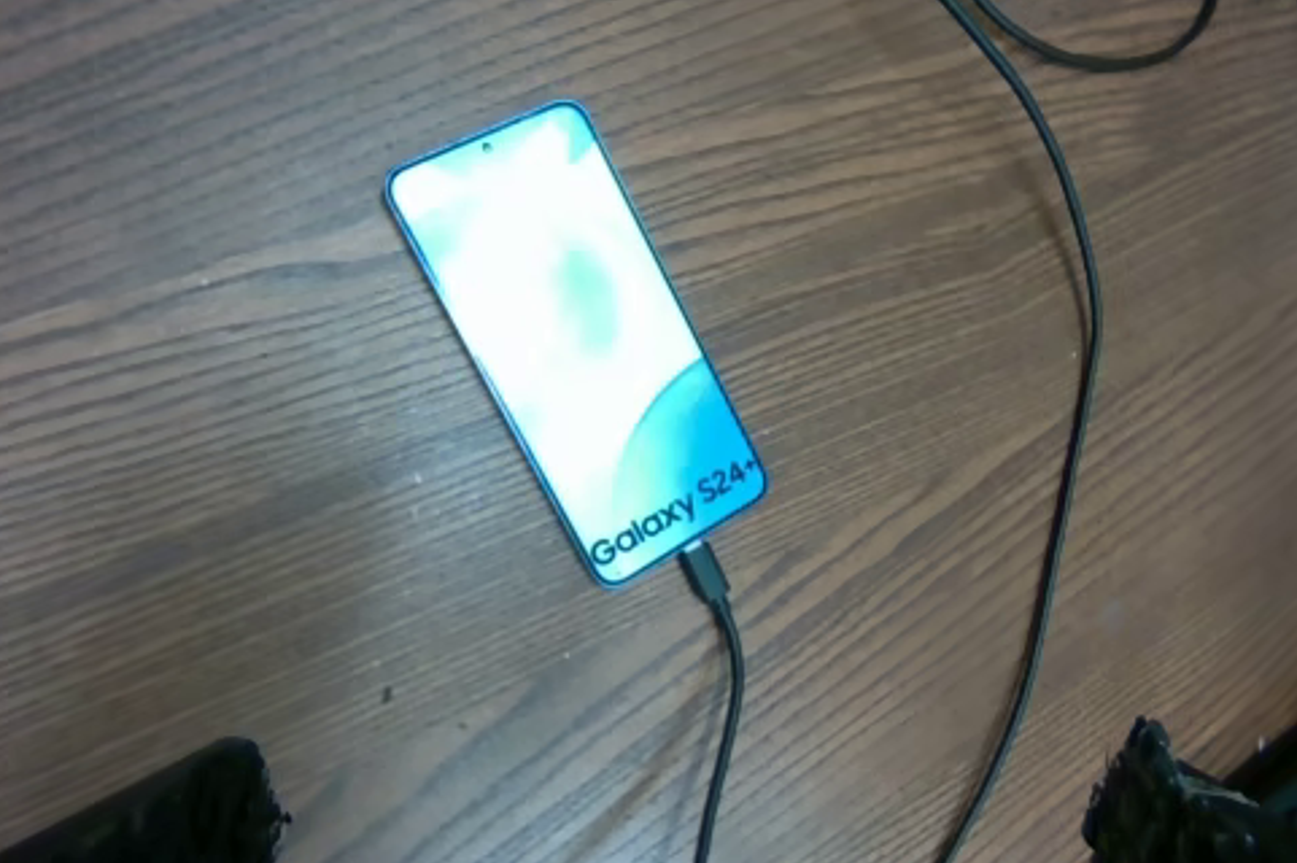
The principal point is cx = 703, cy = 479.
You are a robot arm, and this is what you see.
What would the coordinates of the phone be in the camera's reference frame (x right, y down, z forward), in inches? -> (-2.5, -3.6, 11.6)
